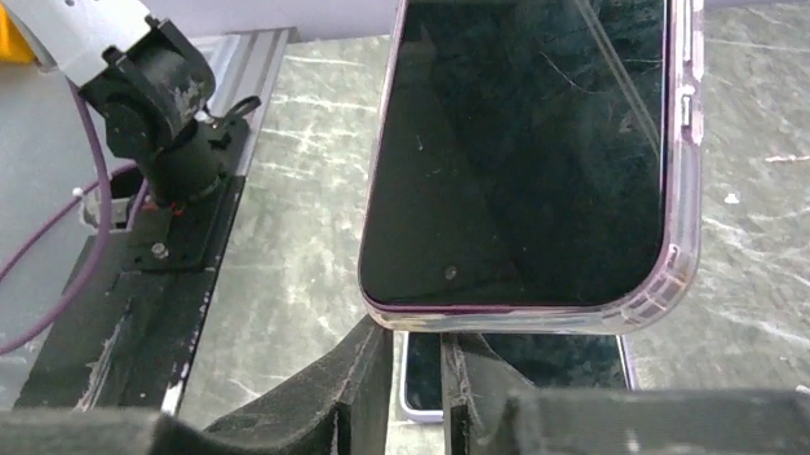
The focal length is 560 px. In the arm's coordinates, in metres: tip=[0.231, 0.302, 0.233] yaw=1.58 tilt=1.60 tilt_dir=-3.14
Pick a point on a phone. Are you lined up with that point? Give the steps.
Phone: pixel (516, 136)
Where the gripper would land if lowered straight down: (418, 319)
Error right in the image ~ 0.024 m
Error up in the image ~ 0.010 m
Image right, in the arm's axes = (cos(yaw), sin(yaw)) = (cos(1.58), sin(1.58)) = (-0.009, 1.000)
Image up, in the arm's axes = (-sin(yaw), cos(yaw)) = (-1.000, -0.009)
Move = error right * image right + error up * image up = 0.024 * (-0.009, 1.000) + 0.010 * (-1.000, -0.009) = (-0.010, 0.024) m
Goal = tip + move = (0.231, 0.302) + (-0.010, 0.024) = (0.221, 0.326) m
Distance to move = sqrt((-0.010)**2 + 0.024**2) = 0.026 m
Lined up (within 0.02 m)? 0.026 >= 0.02, so no
